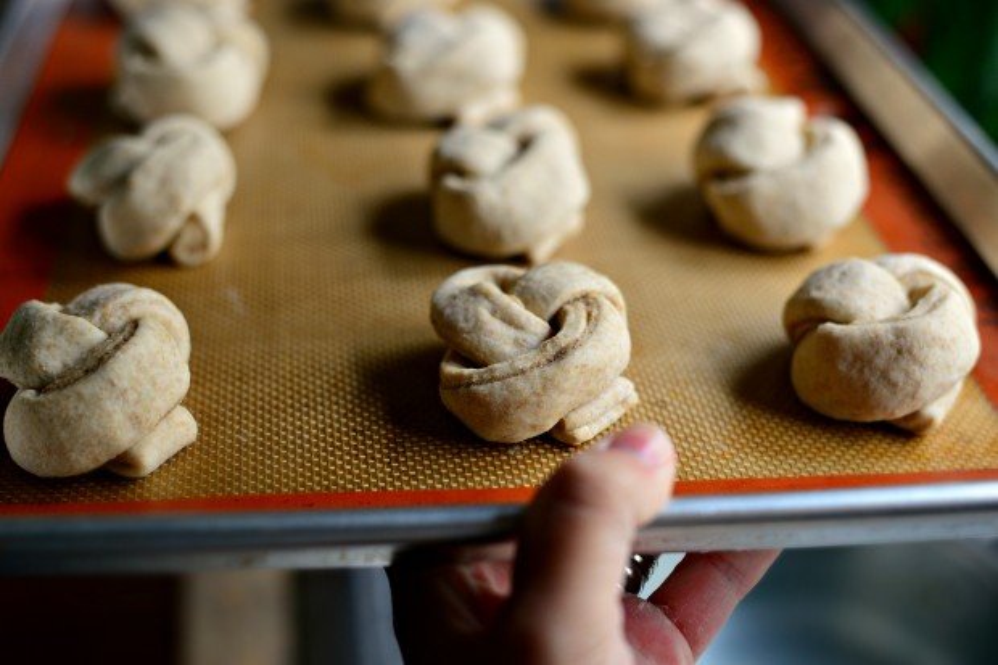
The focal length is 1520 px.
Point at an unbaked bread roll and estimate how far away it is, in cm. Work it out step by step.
Position in the image: (533, 351)
Edge pixels: (432, 319), (633, 385)
Apparent size = √((633 - 432)² + (385 - 319)²) = 212 px
Real size ≈ 5.4 cm
Depth = focal length × real size / apparent size = 1520 × 5.4 / 212 = 38.7 cm
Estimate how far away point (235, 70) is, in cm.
50.0
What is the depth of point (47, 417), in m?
0.37
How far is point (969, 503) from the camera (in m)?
0.36
